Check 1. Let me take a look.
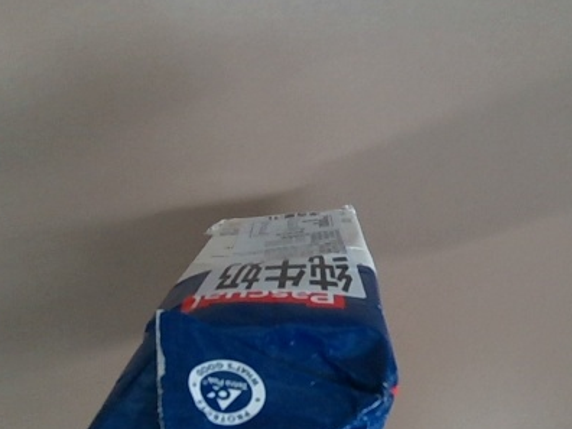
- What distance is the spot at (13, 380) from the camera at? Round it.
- 40 cm
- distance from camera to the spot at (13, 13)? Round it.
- 32 cm
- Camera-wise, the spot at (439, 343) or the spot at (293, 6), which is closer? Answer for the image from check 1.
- the spot at (293, 6)
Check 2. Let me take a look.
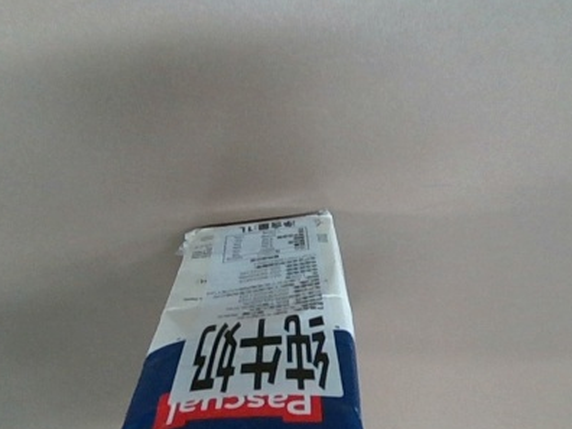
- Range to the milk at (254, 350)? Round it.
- 16 cm
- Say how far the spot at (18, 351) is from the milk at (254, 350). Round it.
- 20 cm
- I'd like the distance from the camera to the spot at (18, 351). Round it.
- 31 cm
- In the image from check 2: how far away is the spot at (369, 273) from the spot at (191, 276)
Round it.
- 11 cm
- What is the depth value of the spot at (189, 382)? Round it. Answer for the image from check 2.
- 15 cm
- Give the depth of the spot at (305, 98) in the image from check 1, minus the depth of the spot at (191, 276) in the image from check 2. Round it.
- 13 cm
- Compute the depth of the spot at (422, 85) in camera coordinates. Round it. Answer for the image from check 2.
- 26 cm
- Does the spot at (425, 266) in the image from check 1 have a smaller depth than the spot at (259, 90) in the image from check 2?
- no
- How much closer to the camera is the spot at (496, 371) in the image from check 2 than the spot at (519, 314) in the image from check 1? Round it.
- 12 cm
